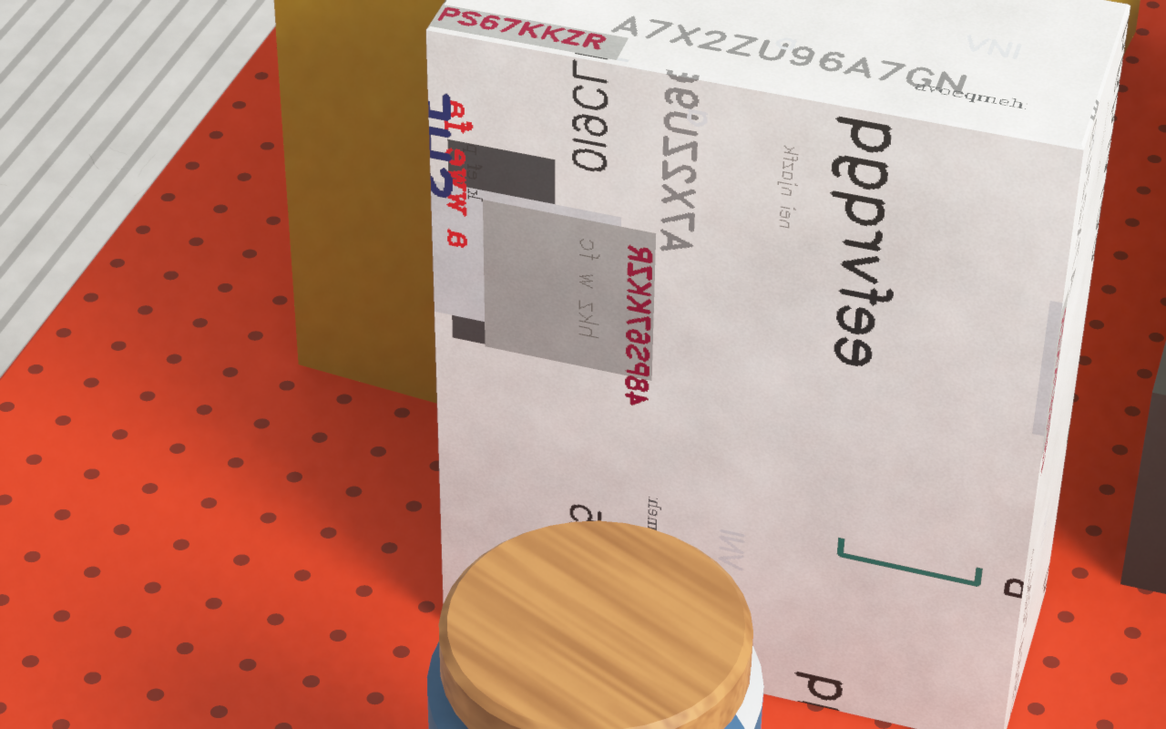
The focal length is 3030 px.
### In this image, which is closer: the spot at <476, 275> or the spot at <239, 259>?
spot at <476, 275>

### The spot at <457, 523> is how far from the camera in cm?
86.4

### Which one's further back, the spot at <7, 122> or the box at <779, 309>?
spot at <7, 122>

